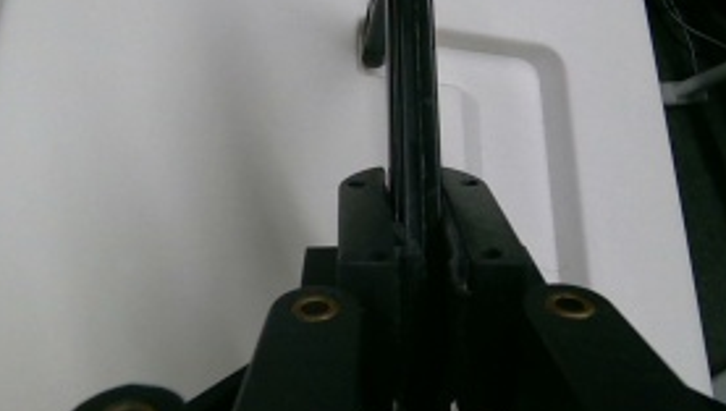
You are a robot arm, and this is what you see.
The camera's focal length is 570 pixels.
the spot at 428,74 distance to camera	10 centimeters
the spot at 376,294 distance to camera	8 centimeters
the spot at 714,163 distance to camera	159 centimeters
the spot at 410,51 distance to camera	10 centimeters
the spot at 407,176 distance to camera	9 centimeters
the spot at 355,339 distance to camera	7 centimeters
